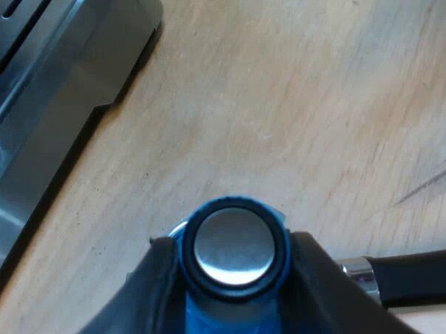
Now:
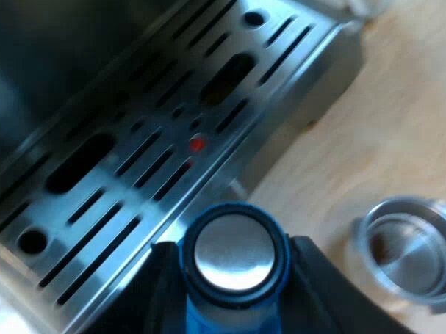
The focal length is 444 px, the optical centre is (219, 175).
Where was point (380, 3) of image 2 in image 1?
out of view
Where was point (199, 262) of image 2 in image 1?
moved
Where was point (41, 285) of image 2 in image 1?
out of view
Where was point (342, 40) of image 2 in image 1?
out of view
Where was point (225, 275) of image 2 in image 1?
moved
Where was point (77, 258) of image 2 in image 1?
out of view
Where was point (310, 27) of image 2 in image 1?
out of view
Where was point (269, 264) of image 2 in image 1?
moved
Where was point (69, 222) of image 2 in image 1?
out of view
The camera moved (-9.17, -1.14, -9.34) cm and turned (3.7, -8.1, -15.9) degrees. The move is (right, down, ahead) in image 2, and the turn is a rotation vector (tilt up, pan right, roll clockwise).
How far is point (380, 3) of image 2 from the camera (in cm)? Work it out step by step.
Same point in image 1: out of view, so can't triangulate
Depth by eye ≈ 35.9 cm
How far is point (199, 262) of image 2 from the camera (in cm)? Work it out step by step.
Same point in image 1: it moved, so can't triangulate
Depth by eye ≈ 10.0 cm
